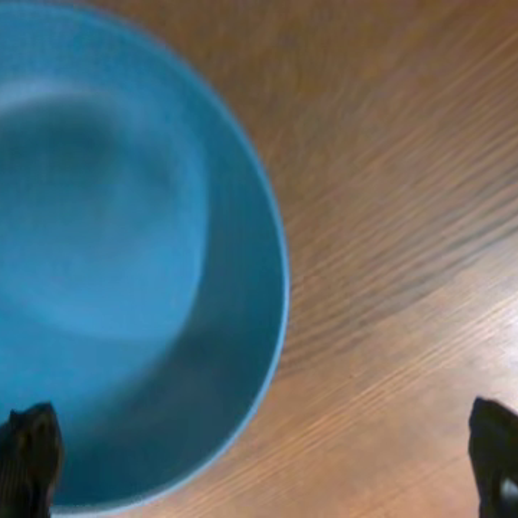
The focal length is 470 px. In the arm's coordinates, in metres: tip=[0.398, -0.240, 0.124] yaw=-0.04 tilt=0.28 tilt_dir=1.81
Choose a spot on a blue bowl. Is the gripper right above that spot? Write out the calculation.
Blue bowl: pixel (42, 249)
Where the gripper would land: (273, 307)
Error right in the image ≈ -0.114 m
Error up in the image ≈ 0.017 m
Image right, in the arm's axes = (cos(yaw), sin(yaw)) = (cos(-0.04), sin(-0.04)) = (0.999, -0.040)
Image up, in the arm's axes = (-sin(yaw), cos(yaw)) = (0.040, 0.999)
Move = error right × image right + error up × image up = -0.114 × (0.999, -0.040) + 0.017 × (0.040, 0.999) = (-0.113, 0.022) m
New position = tip + move = (0.398, -0.240) + (-0.113, 0.022) = (0.285, -0.218) m
Distance to move = √((-0.113)² + 0.022²) = 0.115 m
Lined up (within 0.02 m)? 0.115 ≥ 0.02, so no
